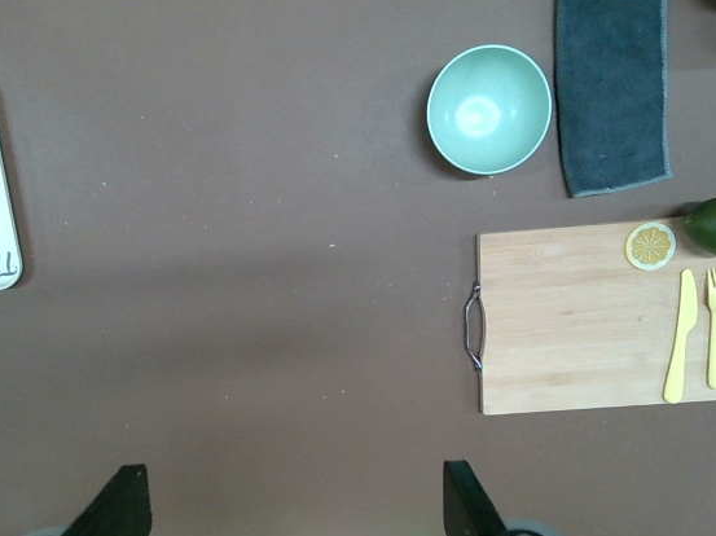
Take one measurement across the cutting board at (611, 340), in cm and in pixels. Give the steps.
True span ≈ 23.5 cm
Opposite edges: (607, 225), (614, 406)
Apparent span = sqrt((614 - 607)^2 + (406 - 225)^2) = 181 px
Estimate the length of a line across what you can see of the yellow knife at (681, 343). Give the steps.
True span ≈ 16.7 cm
Opposite edges: (672, 403), (692, 274)
Apparent span = sqrt((692 - 672)^2 + (403 - 274)^2) = 131 px
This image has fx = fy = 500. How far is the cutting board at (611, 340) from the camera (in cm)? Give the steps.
Depth = focal length * true span / apparent span = 500 * 23.5 / 181 = 64.9 cm
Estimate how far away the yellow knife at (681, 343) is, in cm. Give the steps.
Depth = focal length * true span / apparent span = 500 * 16.7 / 131 = 63.7 cm
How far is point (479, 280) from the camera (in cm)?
61.7
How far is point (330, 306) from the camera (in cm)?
63.9
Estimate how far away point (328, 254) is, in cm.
62.6
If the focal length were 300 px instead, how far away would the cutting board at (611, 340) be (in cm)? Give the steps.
Depth = focal length * true span / apparent span = 300 * 23.5 / 181 = 39.0 cm
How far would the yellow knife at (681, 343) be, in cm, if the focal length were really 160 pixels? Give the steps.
Depth = focal length * true span / apparent span = 160 * 16.7 / 131 = 20.4 cm
